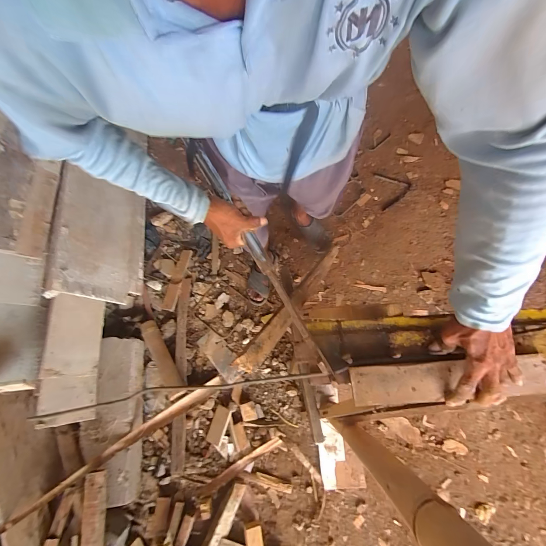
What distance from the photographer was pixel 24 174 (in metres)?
1.043

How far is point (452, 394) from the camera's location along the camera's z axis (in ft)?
1.447

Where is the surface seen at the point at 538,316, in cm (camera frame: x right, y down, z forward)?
(49.4, 8.1, 52.0)

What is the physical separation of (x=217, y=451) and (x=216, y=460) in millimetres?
33

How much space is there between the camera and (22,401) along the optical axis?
1016mm

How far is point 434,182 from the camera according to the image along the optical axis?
146.0 cm

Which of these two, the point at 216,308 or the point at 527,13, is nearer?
the point at 527,13

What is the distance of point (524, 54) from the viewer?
20.3 cm

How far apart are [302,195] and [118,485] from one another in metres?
1.184

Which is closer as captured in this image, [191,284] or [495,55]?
[495,55]

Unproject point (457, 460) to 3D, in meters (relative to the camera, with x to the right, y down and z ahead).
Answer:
(0.749, 0.763, 1.134)

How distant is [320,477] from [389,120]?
5.954ft

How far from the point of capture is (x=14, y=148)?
104.7 cm

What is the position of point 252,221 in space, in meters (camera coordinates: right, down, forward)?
(-0.036, -0.092, 0.494)

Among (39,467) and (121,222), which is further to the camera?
(121,222)

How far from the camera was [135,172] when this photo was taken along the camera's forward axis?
1.412ft

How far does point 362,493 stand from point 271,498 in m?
0.357

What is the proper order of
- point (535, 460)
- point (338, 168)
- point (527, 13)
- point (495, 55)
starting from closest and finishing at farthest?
point (527, 13) → point (495, 55) → point (338, 168) → point (535, 460)

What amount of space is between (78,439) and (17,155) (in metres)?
1.088

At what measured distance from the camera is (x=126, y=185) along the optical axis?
445 millimetres

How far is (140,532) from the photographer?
106.1 cm

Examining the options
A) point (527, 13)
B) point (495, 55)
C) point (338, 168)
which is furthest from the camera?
point (338, 168)

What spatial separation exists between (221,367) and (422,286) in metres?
1.001
